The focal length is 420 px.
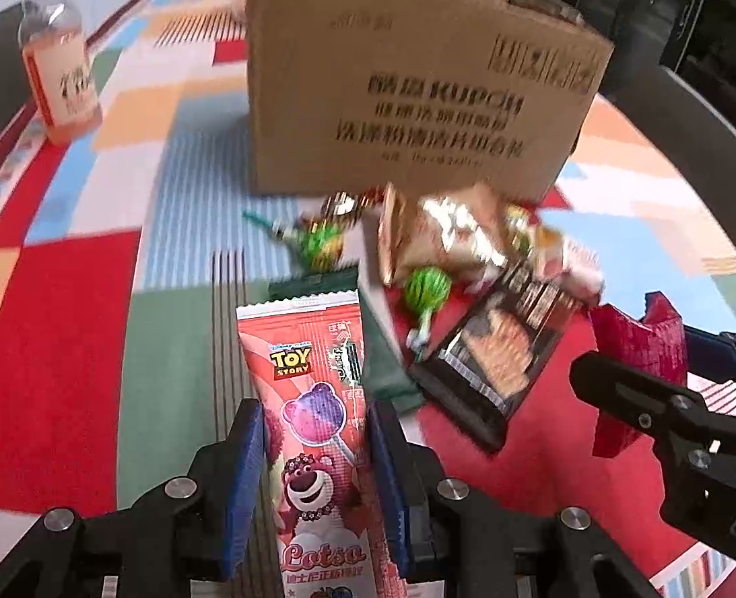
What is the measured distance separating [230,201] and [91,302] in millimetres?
118

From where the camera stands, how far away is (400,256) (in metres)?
0.24

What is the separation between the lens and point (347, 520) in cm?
10.5

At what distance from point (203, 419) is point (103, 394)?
57mm

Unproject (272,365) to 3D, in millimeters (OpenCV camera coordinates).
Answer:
(-28, 20, 119)

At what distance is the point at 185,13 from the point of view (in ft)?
1.89

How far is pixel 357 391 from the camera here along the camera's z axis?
119mm

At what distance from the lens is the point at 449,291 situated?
0.822ft

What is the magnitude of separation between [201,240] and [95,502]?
0.17 meters

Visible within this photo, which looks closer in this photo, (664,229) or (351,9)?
(351,9)

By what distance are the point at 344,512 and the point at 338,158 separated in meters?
0.21

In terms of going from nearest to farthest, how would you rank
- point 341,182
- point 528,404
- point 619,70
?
point 528,404 → point 341,182 → point 619,70

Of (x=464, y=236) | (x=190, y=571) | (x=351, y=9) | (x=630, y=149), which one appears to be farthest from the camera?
(x=630, y=149)

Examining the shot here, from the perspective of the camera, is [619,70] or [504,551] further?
[619,70]

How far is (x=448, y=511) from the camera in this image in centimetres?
7.2

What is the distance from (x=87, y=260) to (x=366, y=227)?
0.616 feet

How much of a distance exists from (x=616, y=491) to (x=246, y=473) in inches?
8.34

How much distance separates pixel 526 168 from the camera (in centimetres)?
28.5

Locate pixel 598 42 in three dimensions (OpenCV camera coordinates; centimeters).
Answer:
(15.6, -16.4, 20.0)

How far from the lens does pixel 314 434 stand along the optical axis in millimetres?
112

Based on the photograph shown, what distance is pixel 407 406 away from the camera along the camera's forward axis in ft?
0.65

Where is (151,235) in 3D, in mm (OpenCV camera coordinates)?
(-141, -43, 243)

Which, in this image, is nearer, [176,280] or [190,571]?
[190,571]
